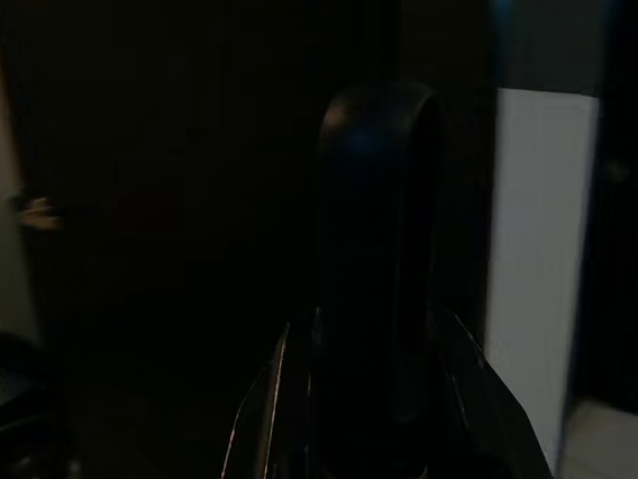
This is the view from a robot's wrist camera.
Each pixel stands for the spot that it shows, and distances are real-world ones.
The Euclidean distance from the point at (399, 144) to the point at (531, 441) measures 5 cm.
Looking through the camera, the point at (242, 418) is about 7 cm away.
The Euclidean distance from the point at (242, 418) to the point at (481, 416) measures 4 cm.
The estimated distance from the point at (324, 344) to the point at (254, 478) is 2 cm.
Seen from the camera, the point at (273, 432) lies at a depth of 7 cm.
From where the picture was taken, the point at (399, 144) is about 6 cm away.
